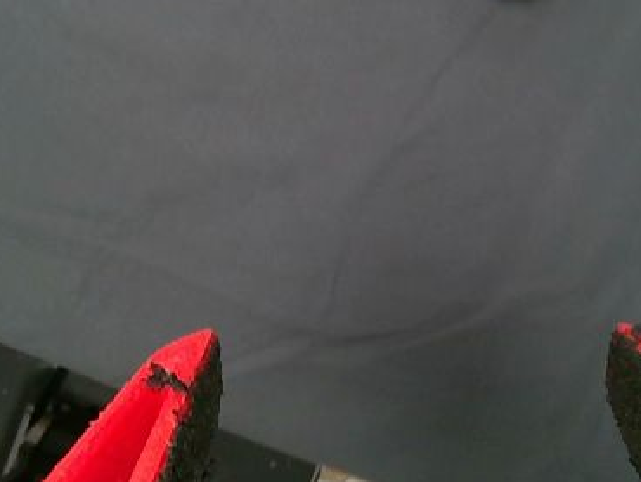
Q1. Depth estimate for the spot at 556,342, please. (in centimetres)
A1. About 36.0 centimetres.

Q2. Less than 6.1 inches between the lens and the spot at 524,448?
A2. No.

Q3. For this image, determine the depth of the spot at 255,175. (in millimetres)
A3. About 341 millimetres.

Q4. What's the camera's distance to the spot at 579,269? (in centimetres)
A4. About 35.1 centimetres.

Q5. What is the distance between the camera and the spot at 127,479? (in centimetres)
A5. About 7.7 centimetres.

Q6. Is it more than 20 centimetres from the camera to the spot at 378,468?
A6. Yes.

